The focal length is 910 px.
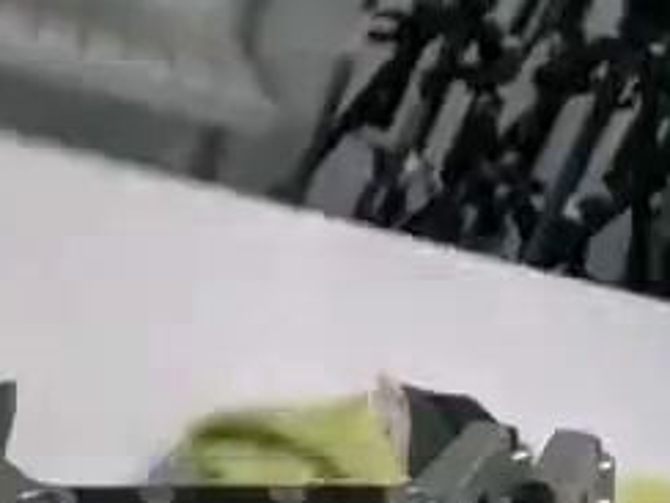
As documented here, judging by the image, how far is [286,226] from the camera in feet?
1.991

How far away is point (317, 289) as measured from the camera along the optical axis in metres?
0.541

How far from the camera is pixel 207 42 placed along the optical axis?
125.2cm

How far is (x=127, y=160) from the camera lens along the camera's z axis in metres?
1.389

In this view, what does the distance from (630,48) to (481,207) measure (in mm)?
330

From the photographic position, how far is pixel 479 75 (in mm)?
1181

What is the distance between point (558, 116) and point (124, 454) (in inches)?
43.55

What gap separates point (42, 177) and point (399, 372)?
0.239 m

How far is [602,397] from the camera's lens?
0.561 meters

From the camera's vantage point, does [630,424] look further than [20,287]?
Yes

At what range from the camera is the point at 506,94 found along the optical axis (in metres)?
1.220

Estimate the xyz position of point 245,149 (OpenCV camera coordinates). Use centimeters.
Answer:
(-12.1, -13.6, 121.2)

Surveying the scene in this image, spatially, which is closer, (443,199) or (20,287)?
(20,287)

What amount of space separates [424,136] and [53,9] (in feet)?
1.704

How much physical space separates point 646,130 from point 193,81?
2.519ft

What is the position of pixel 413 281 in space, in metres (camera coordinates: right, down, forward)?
(0.047, 0.019, 0.609)

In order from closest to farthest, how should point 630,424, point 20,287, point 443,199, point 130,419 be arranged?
point 130,419, point 20,287, point 630,424, point 443,199

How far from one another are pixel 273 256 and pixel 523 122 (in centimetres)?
86.3

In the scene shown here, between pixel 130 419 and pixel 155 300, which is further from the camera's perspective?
pixel 155 300

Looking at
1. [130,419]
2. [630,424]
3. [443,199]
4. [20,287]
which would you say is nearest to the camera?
[130,419]

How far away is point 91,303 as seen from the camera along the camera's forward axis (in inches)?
16.92

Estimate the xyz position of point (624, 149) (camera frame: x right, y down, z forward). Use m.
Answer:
(0.444, -0.163, 1.533)

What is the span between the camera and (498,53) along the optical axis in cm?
118.5
